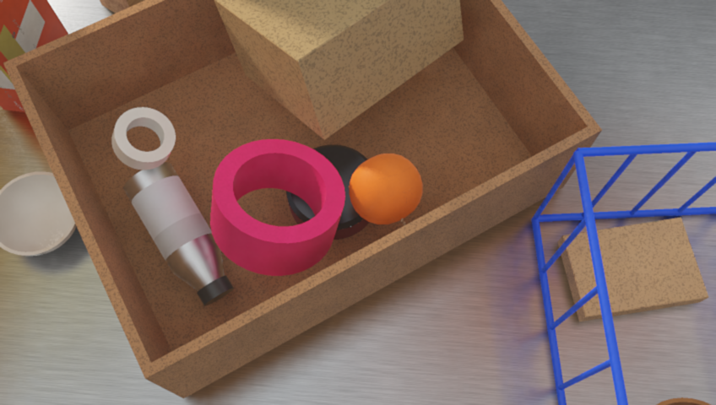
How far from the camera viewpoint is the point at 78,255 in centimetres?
66.8

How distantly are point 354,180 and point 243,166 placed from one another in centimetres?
9.3

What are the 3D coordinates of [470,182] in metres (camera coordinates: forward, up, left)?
(0.692, 0.019, -0.108)

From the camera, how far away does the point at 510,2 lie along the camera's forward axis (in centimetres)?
77.3

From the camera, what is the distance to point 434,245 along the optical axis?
2.031ft

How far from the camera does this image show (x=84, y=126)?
28.13 inches

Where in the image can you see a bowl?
(34,215)

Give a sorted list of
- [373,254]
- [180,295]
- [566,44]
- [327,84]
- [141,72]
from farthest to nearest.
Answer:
1. [566,44]
2. [141,72]
3. [180,295]
4. [327,84]
5. [373,254]

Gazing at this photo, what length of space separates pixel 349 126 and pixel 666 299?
332 millimetres

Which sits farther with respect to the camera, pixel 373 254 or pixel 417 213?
pixel 417 213

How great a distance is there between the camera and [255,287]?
65.4 centimetres

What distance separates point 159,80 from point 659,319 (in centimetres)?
52.7

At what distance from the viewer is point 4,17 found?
63.7 cm

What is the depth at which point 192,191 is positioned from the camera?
0.688 meters

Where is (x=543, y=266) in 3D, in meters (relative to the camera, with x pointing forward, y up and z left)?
(0.656, -0.058, -0.169)

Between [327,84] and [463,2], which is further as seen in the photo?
[463,2]

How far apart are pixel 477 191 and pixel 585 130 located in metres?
0.105

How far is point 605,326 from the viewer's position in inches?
19.41
